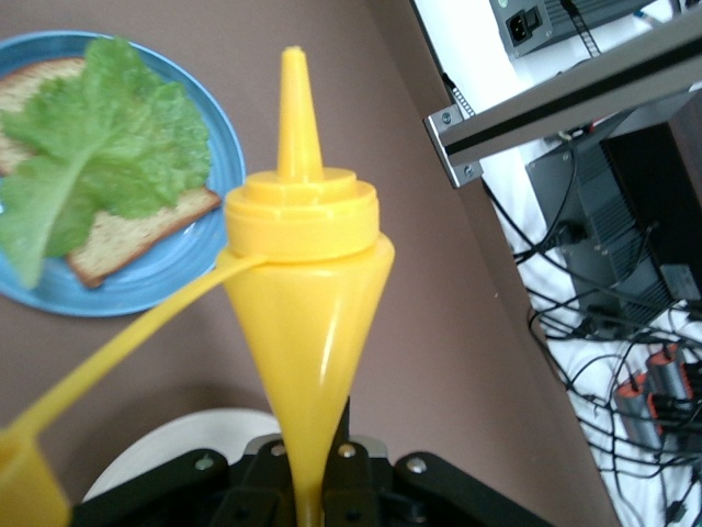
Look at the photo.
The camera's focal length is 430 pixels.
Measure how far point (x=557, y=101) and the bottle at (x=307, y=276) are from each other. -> Approximately 292 millimetres
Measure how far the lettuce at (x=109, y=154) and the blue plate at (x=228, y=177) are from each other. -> Approximately 86 millimetres
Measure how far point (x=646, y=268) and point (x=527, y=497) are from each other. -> Approximately 310 millimetres
